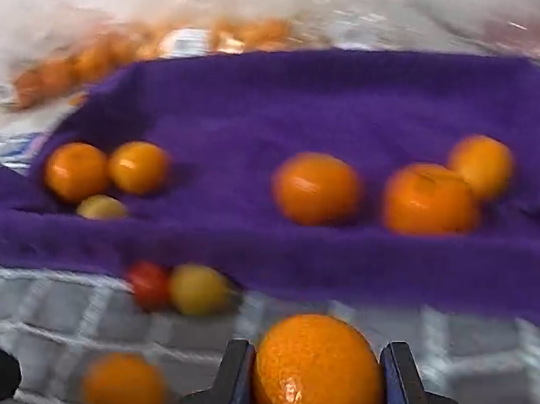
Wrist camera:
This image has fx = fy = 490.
Of the orange at pixel (x=319, y=380) and the small red fruit at pixel (x=149, y=281), which sits deeper in the scene?
small red fruit
In this image, is the yellow-green fruit at pixel (x=197, y=288) narrower than 7 cm?
yes
